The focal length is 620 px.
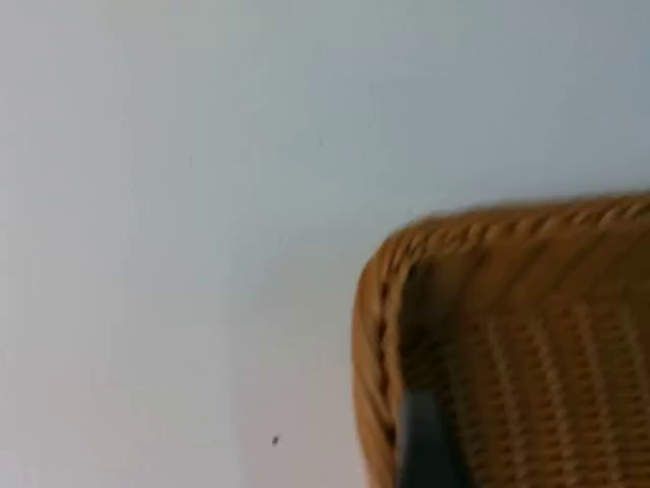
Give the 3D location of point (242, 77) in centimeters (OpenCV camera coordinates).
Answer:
(-3.8, -7.9, 27.8)

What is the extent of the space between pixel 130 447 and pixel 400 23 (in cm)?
22.5

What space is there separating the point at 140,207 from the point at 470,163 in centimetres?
15.0

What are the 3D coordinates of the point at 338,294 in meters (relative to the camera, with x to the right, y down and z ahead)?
(0.004, 0.017, 0.268)

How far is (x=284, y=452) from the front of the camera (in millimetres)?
253

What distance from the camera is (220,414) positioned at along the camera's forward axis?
0.251 metres

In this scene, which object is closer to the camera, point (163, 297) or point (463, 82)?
point (163, 297)

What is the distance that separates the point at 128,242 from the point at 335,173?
9.4 centimetres

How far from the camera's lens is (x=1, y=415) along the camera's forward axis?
233mm

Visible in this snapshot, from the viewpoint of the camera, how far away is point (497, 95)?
30.9 cm

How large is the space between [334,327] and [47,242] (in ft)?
0.394

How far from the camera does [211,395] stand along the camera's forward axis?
0.825 ft

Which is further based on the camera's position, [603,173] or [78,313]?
[603,173]

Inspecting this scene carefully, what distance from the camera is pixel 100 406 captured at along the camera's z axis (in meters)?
0.242

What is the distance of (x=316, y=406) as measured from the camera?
259 millimetres

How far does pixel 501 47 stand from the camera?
0.316 m

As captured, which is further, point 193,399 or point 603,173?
point 603,173

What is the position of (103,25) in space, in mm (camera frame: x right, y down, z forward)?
(-96, -97, 266)

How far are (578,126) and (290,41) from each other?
147 mm

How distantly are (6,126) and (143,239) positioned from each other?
6.9 centimetres

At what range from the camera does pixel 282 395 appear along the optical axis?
0.257m
